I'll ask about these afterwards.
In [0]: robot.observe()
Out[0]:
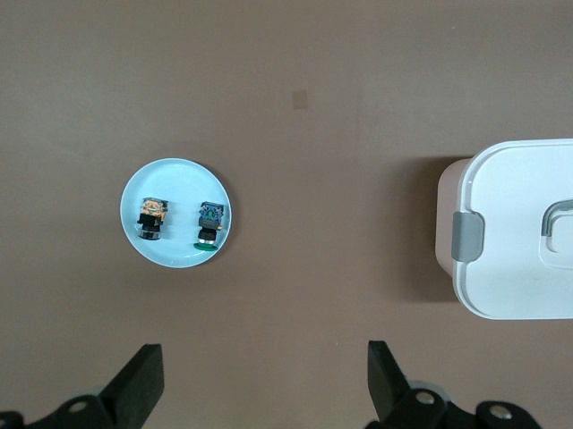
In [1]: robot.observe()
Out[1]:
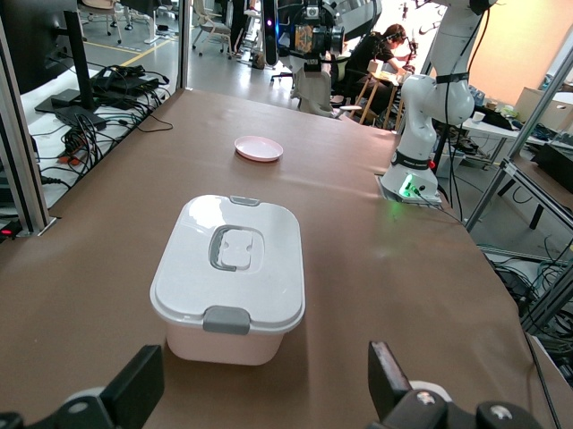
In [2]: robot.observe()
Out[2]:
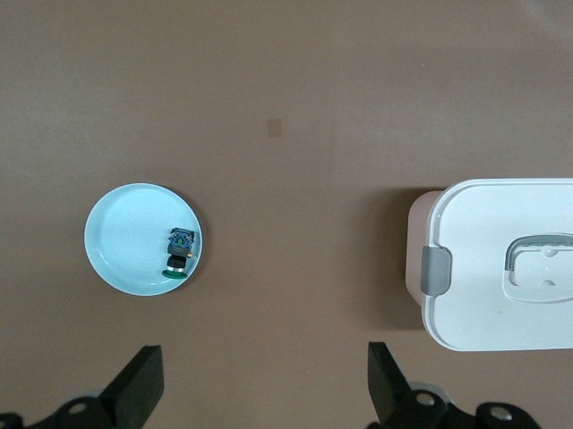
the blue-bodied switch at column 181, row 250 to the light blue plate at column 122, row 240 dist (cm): 10.6
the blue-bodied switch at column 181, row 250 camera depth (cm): 54.8
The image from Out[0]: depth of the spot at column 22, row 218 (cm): 59.4
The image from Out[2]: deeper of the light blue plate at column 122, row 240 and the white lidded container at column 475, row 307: light blue plate
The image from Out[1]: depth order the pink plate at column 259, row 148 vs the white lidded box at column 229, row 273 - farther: pink plate
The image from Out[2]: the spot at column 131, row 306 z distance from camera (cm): 58.6
